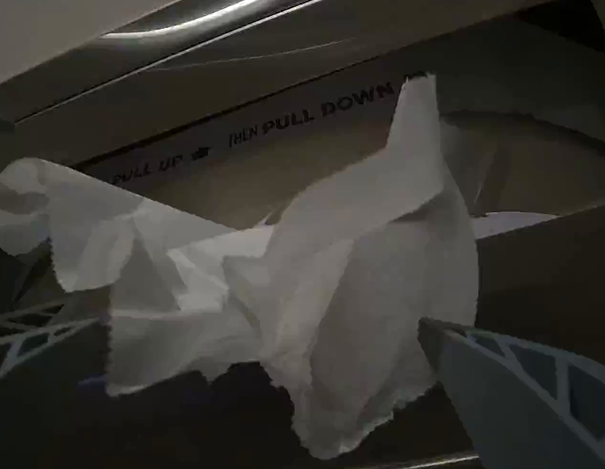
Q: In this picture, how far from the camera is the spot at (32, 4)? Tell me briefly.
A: The z-distance from the camera to the spot at (32, 4) is 9.0 inches.
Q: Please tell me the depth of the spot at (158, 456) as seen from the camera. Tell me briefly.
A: The estimated depth of the spot at (158, 456) from the camera is 7.7 inches.
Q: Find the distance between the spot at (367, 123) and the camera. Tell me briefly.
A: Looking through the camera, the spot at (367, 123) is about 8.7 inches away.
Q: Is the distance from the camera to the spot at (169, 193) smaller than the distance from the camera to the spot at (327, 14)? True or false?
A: False.
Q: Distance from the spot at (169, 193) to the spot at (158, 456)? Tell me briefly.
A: The straight-line distance between the spot at (158, 456) and the spot at (169, 193) is 5.0 inches.
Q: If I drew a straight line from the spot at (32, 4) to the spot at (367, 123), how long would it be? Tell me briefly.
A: The spot at (367, 123) lies at a distance from the spot at (32, 4) of about 7.7 inches.
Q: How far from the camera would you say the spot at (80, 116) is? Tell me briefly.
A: The distance from the camera to the spot at (80, 116) is 8.2 inches.
